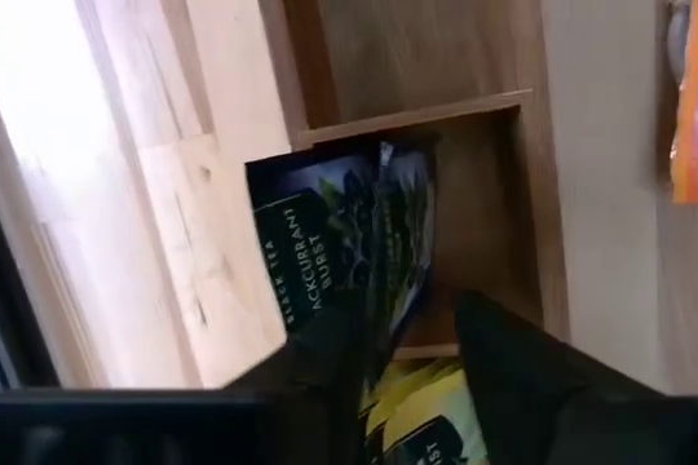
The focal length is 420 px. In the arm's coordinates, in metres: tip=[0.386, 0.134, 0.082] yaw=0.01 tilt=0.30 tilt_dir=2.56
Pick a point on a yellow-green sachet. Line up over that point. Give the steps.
Yellow-green sachet: pixel (410, 420)
Going straight down, the gripper lands at: (448, 252)
Offset right in the image: about -0.004 m
Offset up in the image: about -0.040 m
Image right, in the arm's axes = (cos(yaw), sin(yaw)) = (cos(0.01), sin(0.01)) = (1.000, 0.010)
Image up, in the arm's axes = (-sin(yaw), cos(yaw)) = (-0.010, 1.000)
Move = offset right * image right + offset up * image up = -0.004 * (1.000, 0.010) + (-0.040) * (-0.010, 1.000) = (-0.004, -0.040) m
New position = tip + move = (0.386, 0.134) + (-0.004, -0.040) = (0.382, 0.094) m
Length of the move = sqrt((-0.004)^2 + (-0.040)^2) = 0.040 m
Lined up before moving (within 0.02 m)? 0.040 >= 0.02, so no
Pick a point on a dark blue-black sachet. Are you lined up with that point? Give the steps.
Dark blue-black sachet: pixel (340, 246)
Going straight down, the gripper lands at: (448, 252)
Offset right in the image: about -0.023 m
Offset up in the image: about 0.014 m
Image right, in the arm's axes = (cos(yaw), sin(yaw)) = (cos(0.01), sin(0.01)) = (1.000, 0.010)
Image up, in the arm's axes = (-sin(yaw), cos(yaw)) = (-0.010, 1.000)
Move = offset right * image right + offset up * image up = -0.023 * (1.000, 0.010) + 0.014 * (-0.010, 1.000) = (-0.023, 0.014) m
New position = tip + move = (0.386, 0.134) + (-0.023, 0.014) = (0.363, 0.148) m
Length of the move = sqrt((-0.023)^2 + 0.014^2) = 0.027 m
Lined up (within 0.02 m)? 0.027 >= 0.02, so no
